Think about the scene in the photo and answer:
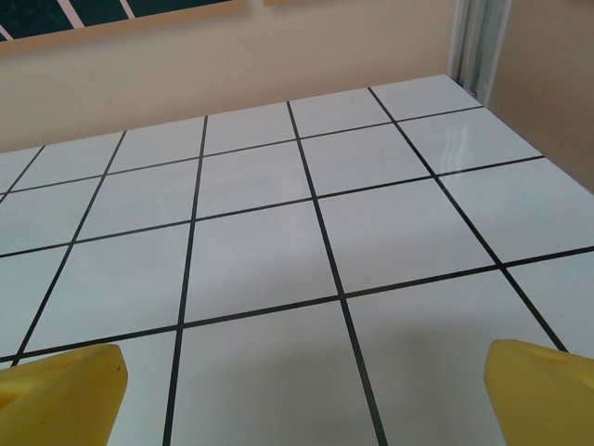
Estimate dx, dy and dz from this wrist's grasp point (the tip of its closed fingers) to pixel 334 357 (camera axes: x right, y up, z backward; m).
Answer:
(0.018, -0.035, -0.102)

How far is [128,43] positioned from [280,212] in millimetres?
276

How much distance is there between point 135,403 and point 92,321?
71mm

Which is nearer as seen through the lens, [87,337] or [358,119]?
[87,337]

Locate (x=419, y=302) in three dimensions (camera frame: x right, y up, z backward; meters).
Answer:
(0.071, -0.044, -0.213)

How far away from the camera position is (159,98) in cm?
43.7

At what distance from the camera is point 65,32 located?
0.382 meters

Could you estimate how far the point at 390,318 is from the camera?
20.8cm

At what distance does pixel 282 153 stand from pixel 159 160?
0.130 m

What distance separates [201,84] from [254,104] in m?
0.067

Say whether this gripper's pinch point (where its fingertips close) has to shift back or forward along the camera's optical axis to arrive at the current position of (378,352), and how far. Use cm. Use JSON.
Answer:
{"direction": "forward", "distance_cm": 10.0}

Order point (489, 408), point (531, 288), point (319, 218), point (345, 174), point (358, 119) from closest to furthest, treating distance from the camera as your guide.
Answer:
point (489, 408) → point (531, 288) → point (319, 218) → point (345, 174) → point (358, 119)

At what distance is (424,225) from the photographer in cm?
25.9

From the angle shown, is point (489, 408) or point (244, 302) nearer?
point (489, 408)

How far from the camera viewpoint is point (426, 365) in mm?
185

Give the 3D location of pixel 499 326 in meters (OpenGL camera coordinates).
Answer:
(0.109, -0.054, -0.195)

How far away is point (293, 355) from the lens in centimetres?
19.9

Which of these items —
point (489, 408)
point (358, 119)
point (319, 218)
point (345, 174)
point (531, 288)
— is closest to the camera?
point (489, 408)

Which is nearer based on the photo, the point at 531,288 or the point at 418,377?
the point at 418,377

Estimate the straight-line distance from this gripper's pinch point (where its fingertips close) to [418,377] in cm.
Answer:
11.3

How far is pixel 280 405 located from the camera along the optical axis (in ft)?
0.588

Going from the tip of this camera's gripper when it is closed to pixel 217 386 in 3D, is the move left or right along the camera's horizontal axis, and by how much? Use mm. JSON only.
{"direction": "left", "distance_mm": 43}

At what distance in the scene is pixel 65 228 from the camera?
1.019 feet

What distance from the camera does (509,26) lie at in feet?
1.298

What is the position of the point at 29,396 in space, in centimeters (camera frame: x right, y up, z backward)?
(-4.8, -3.1, -6.6)

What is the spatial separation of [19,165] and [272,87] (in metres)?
0.303

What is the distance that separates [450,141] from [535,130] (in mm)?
115
